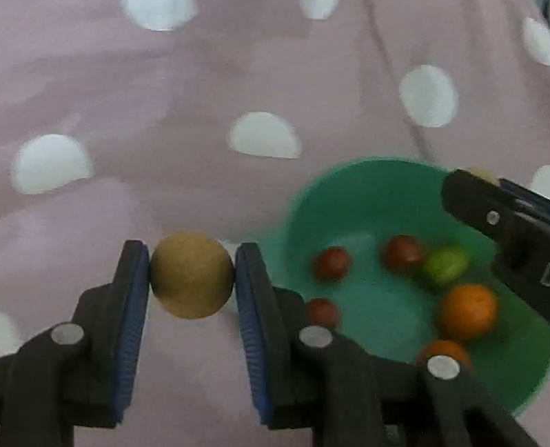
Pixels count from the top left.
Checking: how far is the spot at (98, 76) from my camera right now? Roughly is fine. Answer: 12 inches
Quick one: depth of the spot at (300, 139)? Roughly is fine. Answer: 16 inches
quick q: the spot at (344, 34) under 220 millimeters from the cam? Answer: no
